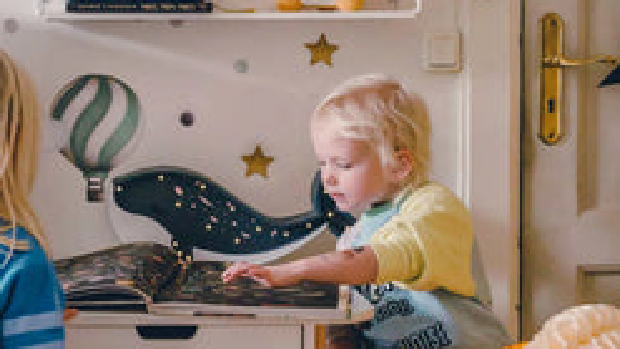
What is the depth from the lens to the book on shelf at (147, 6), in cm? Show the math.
Edges: (66, 7), (212, 7)
Real size parallel to the image plane ~ 27.2 cm
Size in the image = 212 - 66 = 146 px
Focal length ~ 1410 px
Depth = focal length * real size / size in the image = 1410 * 27.2 / 146 = 262.7 cm
